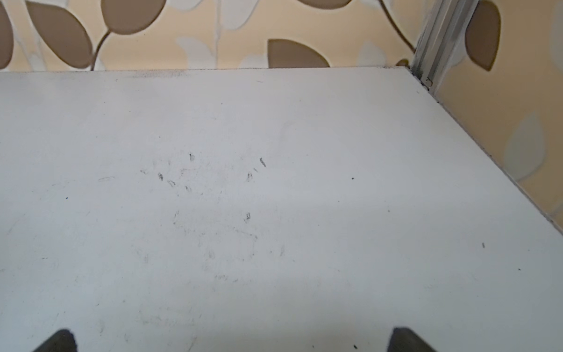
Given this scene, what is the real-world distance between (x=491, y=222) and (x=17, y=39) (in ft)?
1.987

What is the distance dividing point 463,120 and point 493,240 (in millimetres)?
261

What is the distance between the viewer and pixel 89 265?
207 mm

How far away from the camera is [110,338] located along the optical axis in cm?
17.8

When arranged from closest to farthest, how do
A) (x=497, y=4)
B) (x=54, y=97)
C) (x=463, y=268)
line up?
(x=463, y=268)
(x=54, y=97)
(x=497, y=4)

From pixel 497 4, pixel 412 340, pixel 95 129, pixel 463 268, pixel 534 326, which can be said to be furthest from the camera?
pixel 497 4

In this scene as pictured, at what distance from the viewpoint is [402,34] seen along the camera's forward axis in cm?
49.7

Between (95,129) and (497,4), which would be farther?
(497,4)

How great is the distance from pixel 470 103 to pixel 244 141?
0.329 meters

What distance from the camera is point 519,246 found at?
0.268 m

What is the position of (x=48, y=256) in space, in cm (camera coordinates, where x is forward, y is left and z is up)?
(20.7, 17.1, -5.6)

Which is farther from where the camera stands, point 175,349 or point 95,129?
point 95,129

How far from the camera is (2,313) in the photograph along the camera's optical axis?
17.7cm

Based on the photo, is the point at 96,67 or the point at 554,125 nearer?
the point at 554,125

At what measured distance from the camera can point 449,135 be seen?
0.369 metres

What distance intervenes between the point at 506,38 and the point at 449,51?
0.275 ft

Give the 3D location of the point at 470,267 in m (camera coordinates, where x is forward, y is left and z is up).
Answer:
(0.249, -0.131, -0.060)

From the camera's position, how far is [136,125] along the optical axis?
0.330 metres

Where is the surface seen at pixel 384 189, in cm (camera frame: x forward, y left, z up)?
(29.8, -8.8, -1.1)

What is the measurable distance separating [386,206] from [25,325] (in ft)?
0.901

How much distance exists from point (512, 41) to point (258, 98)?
298 millimetres

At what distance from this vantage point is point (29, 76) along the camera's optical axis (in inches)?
15.32

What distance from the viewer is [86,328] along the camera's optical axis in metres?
0.179
